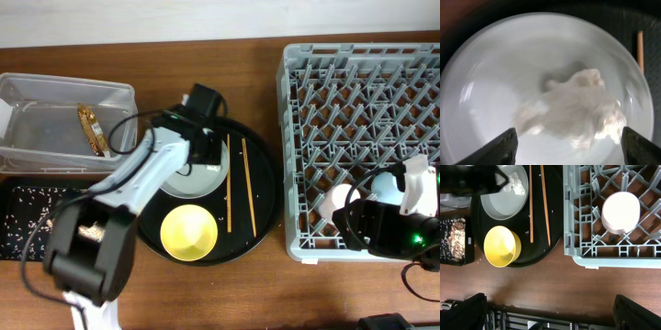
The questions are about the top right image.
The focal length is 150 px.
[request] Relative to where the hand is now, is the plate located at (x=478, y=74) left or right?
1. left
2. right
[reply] 1
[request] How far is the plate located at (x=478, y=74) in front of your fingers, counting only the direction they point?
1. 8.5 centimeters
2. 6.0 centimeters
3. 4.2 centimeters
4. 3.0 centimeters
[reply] 2
